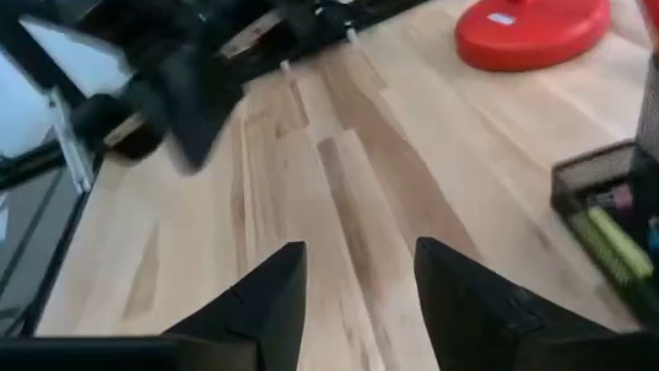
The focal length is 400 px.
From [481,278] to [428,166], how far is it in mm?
277

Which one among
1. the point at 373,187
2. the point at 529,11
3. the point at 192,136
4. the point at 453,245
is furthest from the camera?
the point at 529,11

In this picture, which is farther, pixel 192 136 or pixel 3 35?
pixel 3 35

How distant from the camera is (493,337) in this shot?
0.07 metres

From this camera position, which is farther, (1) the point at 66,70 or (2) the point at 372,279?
(1) the point at 66,70

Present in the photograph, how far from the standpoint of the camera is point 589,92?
1.124ft

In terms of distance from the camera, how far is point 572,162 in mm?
257

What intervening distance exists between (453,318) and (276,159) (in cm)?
36.7

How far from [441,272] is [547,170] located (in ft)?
0.86

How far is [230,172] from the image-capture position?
44.7 centimetres

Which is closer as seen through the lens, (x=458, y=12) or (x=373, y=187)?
(x=373, y=187)

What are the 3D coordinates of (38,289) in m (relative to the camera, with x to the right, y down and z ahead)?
(-0.313, 0.112, 0.422)

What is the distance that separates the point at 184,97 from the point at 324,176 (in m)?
0.17

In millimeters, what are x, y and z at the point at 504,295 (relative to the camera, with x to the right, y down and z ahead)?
(32, 20, 71)

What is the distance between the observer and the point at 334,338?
0.884 ft

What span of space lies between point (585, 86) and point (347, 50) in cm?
29.9

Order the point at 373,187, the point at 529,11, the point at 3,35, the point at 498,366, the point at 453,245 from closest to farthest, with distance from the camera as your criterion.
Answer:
the point at 498,366 < the point at 453,245 < the point at 373,187 < the point at 529,11 < the point at 3,35

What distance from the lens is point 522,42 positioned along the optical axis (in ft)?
1.26

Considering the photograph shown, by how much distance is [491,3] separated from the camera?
44.7 cm

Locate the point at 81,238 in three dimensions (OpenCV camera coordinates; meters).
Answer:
(-0.289, 0.062, 0.459)

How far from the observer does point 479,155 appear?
338 mm

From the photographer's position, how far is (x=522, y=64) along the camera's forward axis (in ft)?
1.27

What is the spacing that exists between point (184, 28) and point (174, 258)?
0.721 ft
